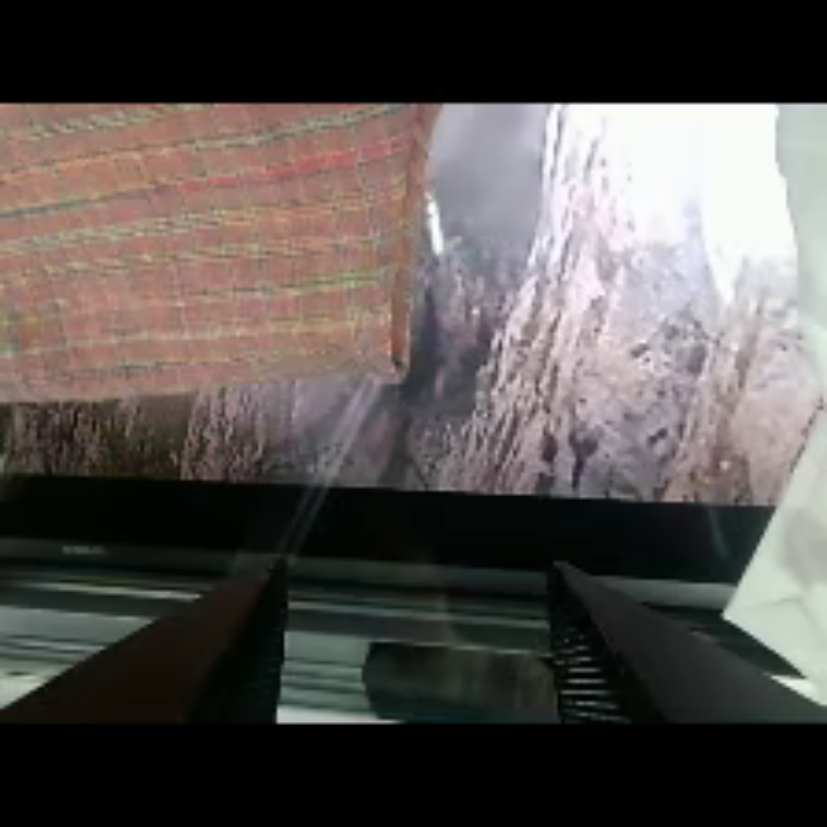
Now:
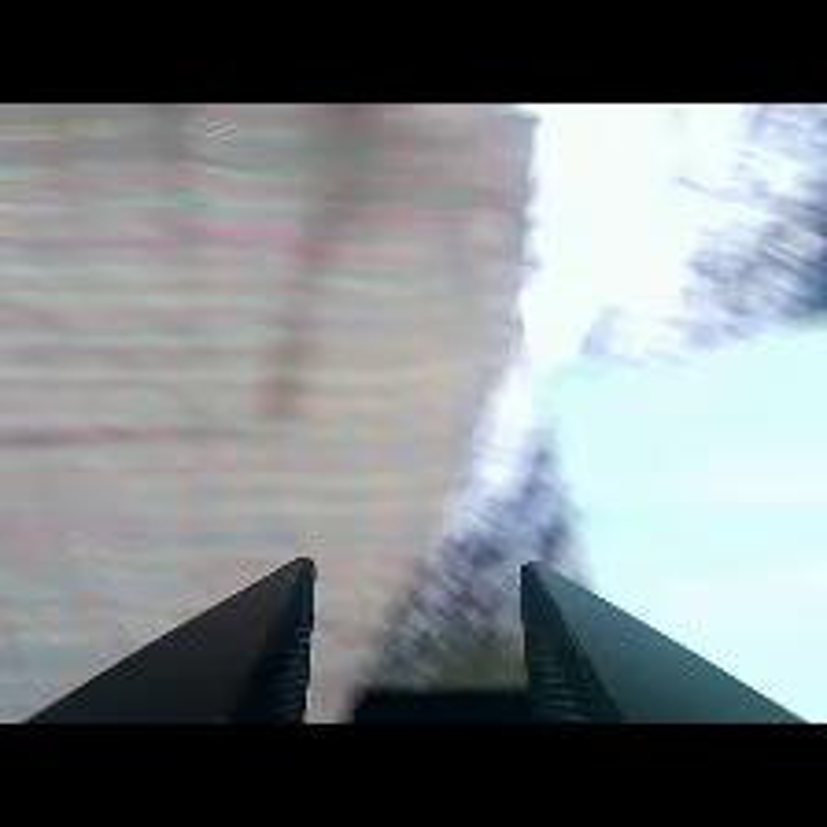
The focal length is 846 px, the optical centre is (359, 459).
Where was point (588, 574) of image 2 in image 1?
[772, 300]
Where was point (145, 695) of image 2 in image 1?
on the gripper
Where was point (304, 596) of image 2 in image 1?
on the gripper
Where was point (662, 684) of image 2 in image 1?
on the gripper
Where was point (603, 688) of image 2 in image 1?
on the gripper
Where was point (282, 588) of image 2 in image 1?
on the gripper
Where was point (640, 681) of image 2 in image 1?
on the gripper
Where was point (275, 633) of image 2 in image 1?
on the gripper
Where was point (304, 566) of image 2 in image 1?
on the gripper
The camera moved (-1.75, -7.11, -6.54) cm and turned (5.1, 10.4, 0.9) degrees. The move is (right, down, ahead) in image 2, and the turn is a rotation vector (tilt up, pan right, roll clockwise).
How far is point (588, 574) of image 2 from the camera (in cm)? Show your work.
In image 1: (772, 300)
Lens distortion: small
With the camera's turn undone = (772, 300) rotated by (-5.1, -10.4, -0.9) degrees = (590, 380)
Parallax in y = 380 - 574 = -194 px
Pixels from centre = 380 - 459 = -79 px
Depth = (focal length × move down - pixels from centre × move ahead) / parallax = (846 × (-7.11) - (-79) × (-6.54)) / (-194) = (-6015.06 - 516.66) / (-194) = -6531.72 / (-194) = 33.7 cm
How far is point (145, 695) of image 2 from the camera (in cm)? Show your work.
In image 1: it moves with the camera, so can't triangulate
Depth ≈ 10.6 cm
